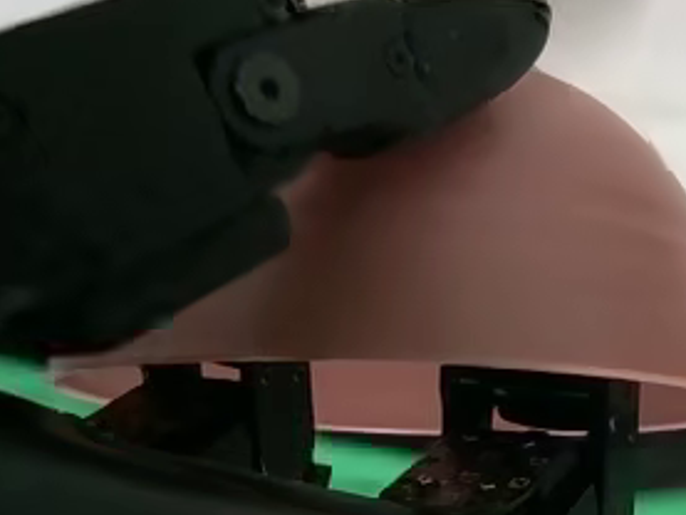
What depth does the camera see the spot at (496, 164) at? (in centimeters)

12.5 cm.

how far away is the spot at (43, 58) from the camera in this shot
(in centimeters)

I'd say 8.4 cm.

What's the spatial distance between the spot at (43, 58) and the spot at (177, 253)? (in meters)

0.021 m

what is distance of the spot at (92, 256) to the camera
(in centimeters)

Around 8.6 cm.

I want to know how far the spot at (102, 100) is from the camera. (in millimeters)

It's roughly 86 mm from the lens.

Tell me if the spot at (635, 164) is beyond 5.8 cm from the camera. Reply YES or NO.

YES.

